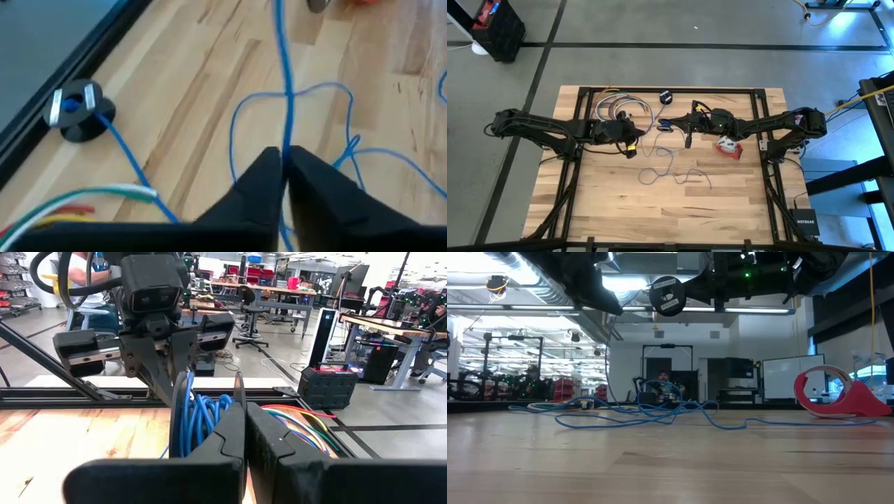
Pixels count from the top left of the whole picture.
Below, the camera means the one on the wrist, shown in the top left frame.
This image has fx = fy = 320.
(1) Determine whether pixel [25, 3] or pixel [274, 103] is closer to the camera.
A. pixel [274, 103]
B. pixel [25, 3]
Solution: A
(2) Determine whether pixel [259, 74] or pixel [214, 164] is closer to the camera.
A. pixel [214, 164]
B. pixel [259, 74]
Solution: A
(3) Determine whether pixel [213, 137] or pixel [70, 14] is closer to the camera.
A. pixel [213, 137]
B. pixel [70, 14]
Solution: A
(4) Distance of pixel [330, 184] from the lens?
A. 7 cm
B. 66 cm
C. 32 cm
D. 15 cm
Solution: A
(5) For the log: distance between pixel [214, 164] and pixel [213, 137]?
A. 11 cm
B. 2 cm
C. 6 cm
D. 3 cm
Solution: D
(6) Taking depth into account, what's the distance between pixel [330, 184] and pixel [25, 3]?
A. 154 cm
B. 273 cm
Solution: B
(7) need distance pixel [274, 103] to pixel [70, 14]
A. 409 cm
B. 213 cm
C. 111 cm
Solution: B
